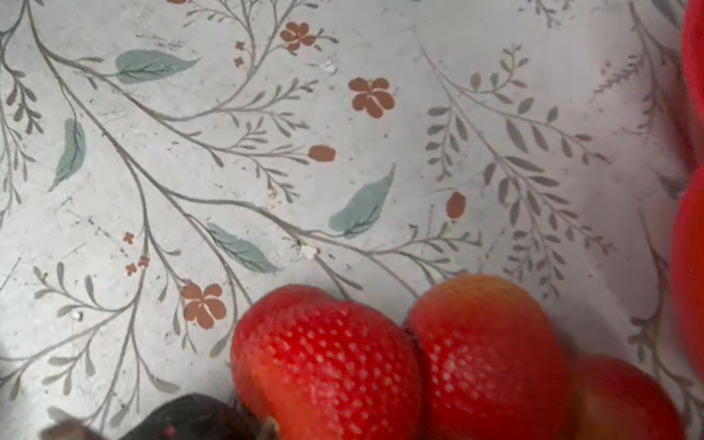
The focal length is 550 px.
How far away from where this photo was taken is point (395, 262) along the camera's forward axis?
19.8 cm

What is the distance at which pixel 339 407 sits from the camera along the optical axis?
11.3 cm

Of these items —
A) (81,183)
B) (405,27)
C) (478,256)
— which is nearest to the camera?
(81,183)

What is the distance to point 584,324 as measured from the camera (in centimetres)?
20.7

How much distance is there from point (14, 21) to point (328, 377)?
180 millimetres

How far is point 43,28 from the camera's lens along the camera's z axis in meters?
0.192

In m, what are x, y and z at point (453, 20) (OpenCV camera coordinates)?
(0.035, -0.072, 0.231)

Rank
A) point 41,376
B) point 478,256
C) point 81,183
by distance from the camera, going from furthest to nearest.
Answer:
point 478,256 > point 81,183 > point 41,376

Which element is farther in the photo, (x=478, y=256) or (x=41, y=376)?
(x=478, y=256)

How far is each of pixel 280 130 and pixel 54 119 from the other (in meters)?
0.084

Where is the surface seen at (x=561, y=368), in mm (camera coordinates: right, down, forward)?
(45, 32, 143)

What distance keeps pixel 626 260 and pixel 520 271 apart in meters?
0.036

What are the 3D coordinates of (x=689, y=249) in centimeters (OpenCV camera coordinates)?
(7.8, 0.7, 16.3)

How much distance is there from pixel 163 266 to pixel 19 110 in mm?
79

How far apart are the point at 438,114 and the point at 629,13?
0.087 metres

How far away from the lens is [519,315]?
0.468 feet

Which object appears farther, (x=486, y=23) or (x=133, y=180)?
(x=486, y=23)

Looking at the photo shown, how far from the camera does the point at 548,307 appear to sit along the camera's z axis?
20.6 centimetres

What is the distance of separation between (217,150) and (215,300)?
0.052 meters

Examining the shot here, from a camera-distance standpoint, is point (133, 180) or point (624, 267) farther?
point (624, 267)

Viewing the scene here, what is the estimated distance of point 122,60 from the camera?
19.5 cm

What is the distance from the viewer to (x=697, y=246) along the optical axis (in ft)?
0.550

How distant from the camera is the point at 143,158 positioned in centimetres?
18.7
